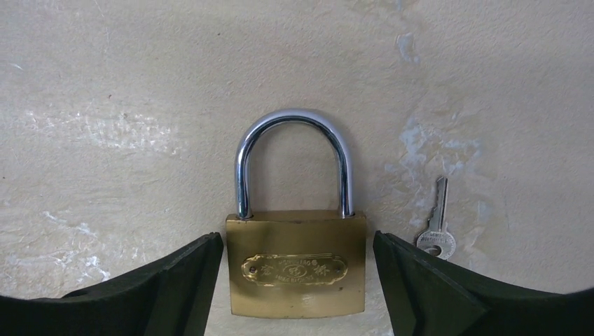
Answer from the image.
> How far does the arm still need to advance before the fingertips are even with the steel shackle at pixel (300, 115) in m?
0.043
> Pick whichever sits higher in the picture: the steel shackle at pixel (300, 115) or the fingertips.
the steel shackle at pixel (300, 115)
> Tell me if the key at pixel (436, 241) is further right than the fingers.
yes
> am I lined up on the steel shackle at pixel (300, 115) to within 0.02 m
no
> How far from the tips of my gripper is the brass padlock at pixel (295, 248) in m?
0.004
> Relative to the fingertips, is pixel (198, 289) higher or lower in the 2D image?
lower
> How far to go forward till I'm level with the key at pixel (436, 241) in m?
0.008
